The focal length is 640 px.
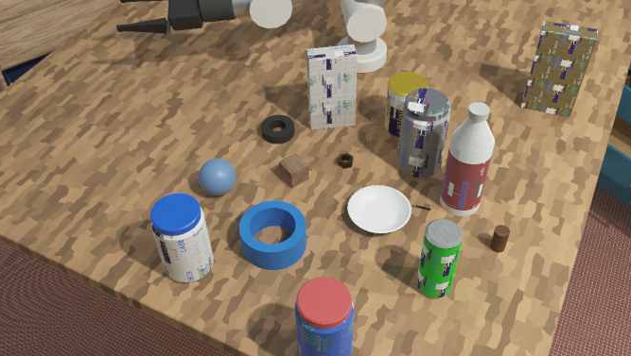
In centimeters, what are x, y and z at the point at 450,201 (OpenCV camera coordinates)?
(22.8, 4.0, 109.7)

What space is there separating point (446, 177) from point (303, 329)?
38.9 cm

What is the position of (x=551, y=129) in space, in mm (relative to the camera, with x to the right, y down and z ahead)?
(451, -93, 1256)

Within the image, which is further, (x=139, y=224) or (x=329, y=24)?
(x=329, y=24)

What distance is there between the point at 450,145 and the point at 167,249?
18.54 inches

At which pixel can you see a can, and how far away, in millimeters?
(439,258), 923 millimeters

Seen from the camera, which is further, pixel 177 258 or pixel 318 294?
pixel 177 258

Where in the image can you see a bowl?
(379,209)

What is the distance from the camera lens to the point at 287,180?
1.167 m

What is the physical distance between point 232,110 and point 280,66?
0.173 meters

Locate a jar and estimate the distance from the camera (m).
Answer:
(182, 237), 0.941 m

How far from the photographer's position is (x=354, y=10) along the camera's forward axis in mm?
1289

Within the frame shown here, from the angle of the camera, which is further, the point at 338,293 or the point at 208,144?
the point at 208,144

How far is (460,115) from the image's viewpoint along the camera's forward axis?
1.290 meters

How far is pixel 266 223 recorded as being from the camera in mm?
1094

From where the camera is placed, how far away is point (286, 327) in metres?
0.969

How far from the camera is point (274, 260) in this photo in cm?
102.1

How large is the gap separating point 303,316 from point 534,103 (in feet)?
2.361

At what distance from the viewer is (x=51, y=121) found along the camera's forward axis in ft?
4.280

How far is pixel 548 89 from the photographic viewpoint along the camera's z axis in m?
1.250

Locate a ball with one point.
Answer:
[217,177]
